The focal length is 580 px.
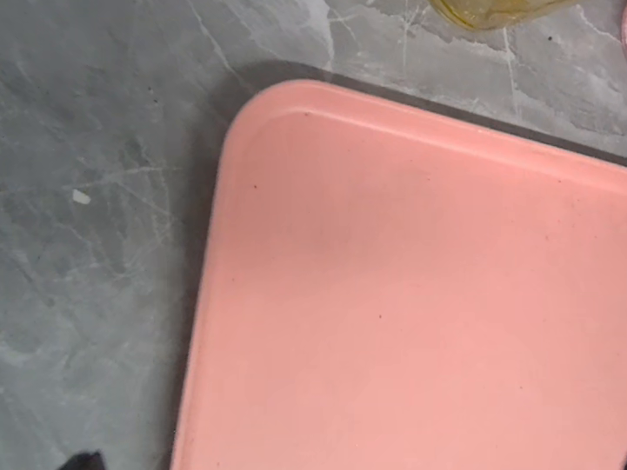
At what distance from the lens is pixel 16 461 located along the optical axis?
197mm

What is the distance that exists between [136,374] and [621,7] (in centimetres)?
30.1

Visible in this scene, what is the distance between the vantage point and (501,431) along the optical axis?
255 millimetres

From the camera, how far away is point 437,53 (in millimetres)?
260

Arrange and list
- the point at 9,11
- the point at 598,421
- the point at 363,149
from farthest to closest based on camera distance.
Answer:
the point at 598,421, the point at 363,149, the point at 9,11

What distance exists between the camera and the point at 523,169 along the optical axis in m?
0.27

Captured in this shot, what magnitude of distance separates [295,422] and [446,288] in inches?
3.11

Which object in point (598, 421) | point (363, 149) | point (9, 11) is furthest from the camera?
point (598, 421)

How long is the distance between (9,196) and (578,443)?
0.821ft

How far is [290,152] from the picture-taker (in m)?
0.23

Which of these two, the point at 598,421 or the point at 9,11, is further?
the point at 598,421

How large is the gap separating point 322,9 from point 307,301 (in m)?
0.11

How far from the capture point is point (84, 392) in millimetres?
204

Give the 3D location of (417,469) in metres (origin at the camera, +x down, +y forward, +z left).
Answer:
(0.085, 0.240, -0.042)

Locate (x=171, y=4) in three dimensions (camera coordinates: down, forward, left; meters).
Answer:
(-0.082, 0.219, 0.053)

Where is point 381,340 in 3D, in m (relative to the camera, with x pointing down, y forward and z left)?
(0.038, 0.237, -0.028)

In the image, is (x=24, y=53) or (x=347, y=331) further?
(x=347, y=331)

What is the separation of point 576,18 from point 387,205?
156mm

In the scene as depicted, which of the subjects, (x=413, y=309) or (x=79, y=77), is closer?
(x=79, y=77)

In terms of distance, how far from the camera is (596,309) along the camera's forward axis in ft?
0.91

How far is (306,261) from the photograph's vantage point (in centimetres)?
22.8

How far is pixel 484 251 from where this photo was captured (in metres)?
0.26

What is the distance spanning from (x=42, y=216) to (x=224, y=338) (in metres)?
0.07
